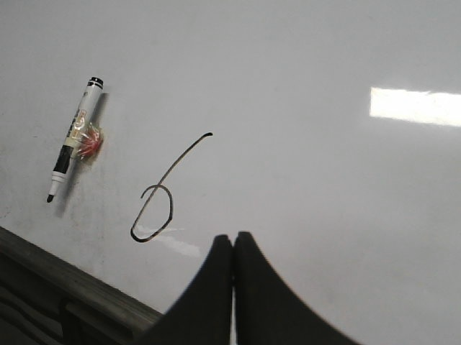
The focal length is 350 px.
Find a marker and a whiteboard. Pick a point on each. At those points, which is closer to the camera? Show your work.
Marker: at (94, 90), depth ~ 38.7 cm
Whiteboard: at (346, 194), depth ~ 25.6 cm
Depths: 25.6 < 38.7
Answer: whiteboard
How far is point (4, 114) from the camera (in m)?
0.495
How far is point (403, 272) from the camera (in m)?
0.226
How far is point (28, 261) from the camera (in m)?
0.363
